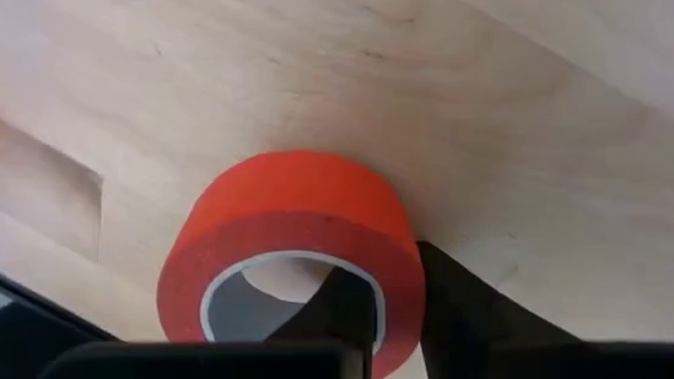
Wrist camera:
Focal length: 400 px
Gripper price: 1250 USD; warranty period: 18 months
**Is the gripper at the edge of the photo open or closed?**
The gripper appears to be closed on the side of the roll of tape.

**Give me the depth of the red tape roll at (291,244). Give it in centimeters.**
7.5

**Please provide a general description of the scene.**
A roll of red-orange tape with a pale inner core is seen close up against a light wooden surface. Dark gripper parts are visible along the bottom of the view, with one part reaching through the centre of the roll. The wood shows a faint grain, and there is a cut-out or recess at the left.

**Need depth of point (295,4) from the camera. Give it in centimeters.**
8.7

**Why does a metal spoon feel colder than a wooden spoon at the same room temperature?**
Metal conducts heat away from the skin more quickly than wood does.

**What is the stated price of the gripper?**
1250 USD

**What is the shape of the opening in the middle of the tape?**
Round.

